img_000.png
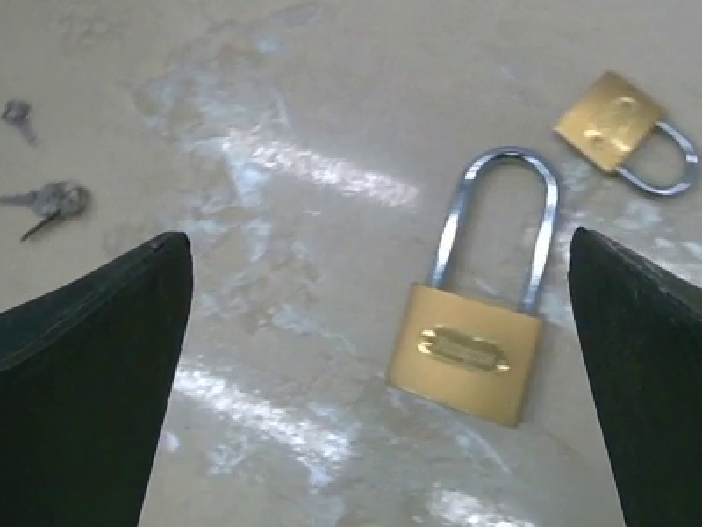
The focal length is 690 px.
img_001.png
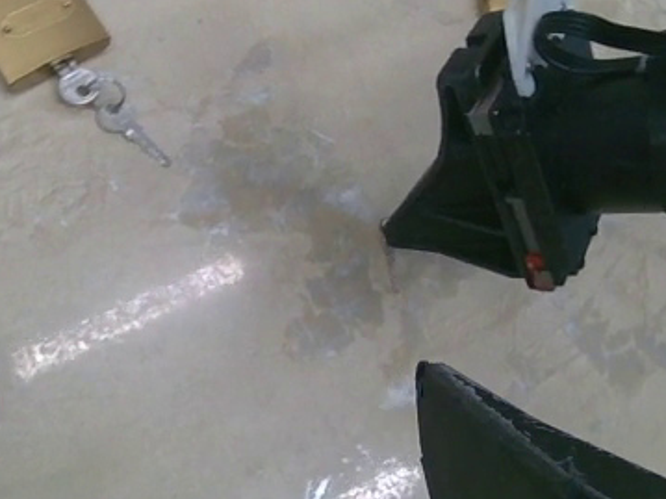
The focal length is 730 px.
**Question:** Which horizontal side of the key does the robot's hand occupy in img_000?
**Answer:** right

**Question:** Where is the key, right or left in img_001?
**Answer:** left

